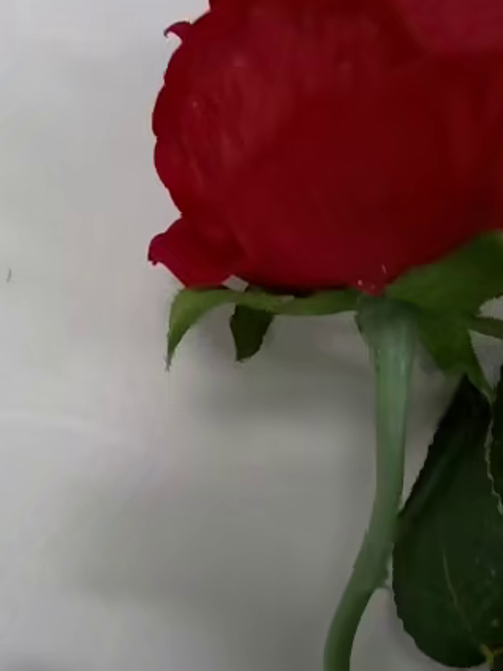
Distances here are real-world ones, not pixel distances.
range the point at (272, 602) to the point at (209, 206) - 86 millimetres
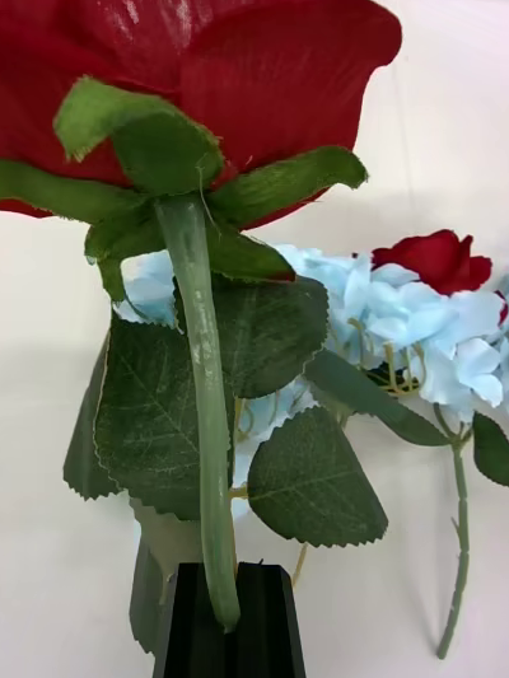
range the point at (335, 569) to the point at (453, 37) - 419 millimetres
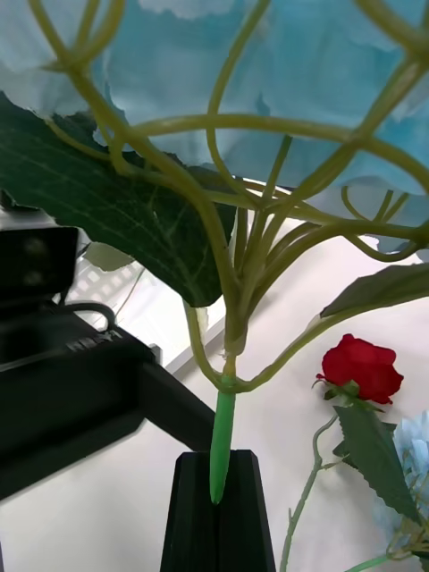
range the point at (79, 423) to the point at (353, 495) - 316 millimetres
